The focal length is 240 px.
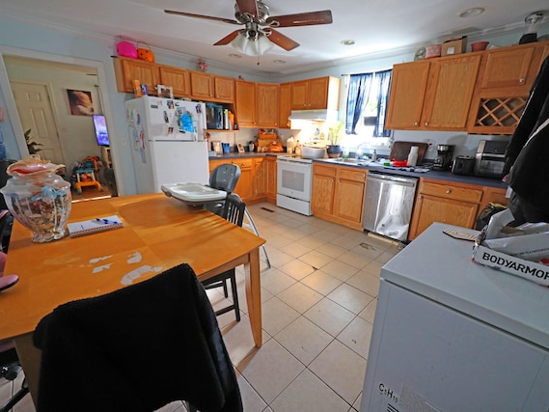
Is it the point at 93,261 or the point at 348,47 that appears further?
the point at 348,47

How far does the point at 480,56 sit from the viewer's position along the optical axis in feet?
7.66

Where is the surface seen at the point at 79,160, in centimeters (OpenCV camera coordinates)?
(-435, -102, 561)

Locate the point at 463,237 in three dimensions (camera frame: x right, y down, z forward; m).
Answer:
(0.84, 0.14, 1.00)

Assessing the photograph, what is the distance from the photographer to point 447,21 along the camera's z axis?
2.32 m

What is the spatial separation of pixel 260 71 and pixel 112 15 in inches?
106

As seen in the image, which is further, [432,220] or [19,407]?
[432,220]

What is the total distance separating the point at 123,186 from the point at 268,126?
105 inches

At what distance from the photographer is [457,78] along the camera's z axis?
2495mm

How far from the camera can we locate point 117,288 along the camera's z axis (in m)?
0.91

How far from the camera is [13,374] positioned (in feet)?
4.61

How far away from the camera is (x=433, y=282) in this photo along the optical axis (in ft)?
2.38

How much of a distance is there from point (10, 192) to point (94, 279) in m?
0.63

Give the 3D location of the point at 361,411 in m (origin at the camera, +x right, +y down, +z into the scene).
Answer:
(0.36, 0.85, 0.96)

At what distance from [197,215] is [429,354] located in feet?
4.69

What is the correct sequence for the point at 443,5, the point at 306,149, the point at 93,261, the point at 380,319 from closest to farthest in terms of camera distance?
the point at 380,319 < the point at 93,261 < the point at 443,5 < the point at 306,149

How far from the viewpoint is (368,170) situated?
3.07 metres

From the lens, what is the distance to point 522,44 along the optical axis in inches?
83.0

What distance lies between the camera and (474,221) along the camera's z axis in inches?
90.5

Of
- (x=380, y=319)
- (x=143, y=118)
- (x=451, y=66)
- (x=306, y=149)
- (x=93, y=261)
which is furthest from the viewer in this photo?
(x=306, y=149)

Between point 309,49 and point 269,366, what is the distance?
12.3 ft

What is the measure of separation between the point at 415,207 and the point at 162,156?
3.22m

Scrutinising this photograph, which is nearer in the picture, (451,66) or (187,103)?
(451,66)
